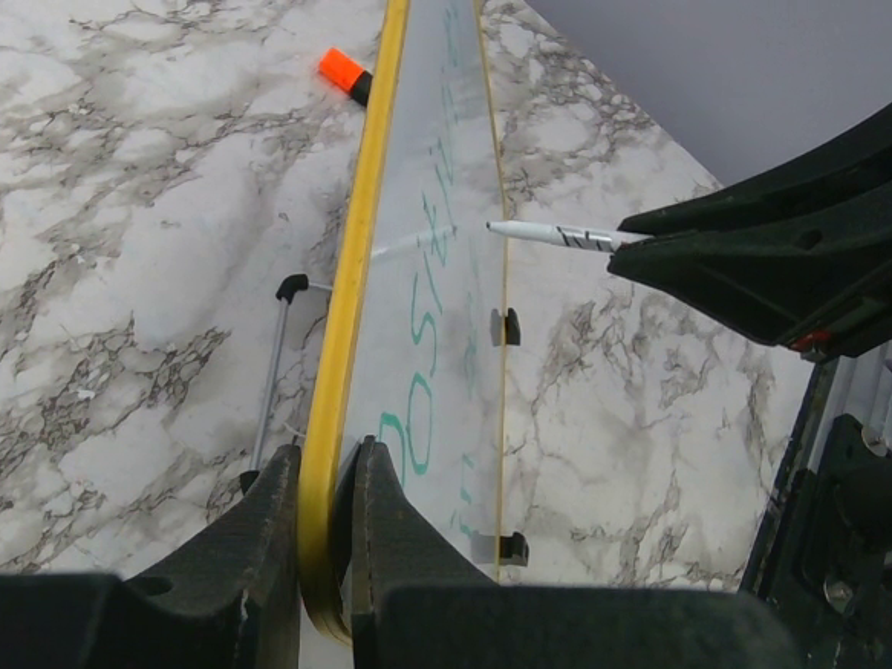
Prompt: For the white pen located at <583, 238>, the stationary target, which direction must the large yellow-framed whiteboard located at <412, 352> be moved horizontally in the image?
A) left
B) right
Response: B

Prompt: In camera depth, does carrying the white pen located at <583, 238> to the large yellow-framed whiteboard located at <412, 352> take it farther from the lens or closer to the lens?
A) farther
B) closer
Response: B

Prompt: For moving the large yellow-framed whiteboard located at <412, 352> to the white pen located at <583, 238>, state the direction in the image: up or down.
A) up
B) down
Response: A

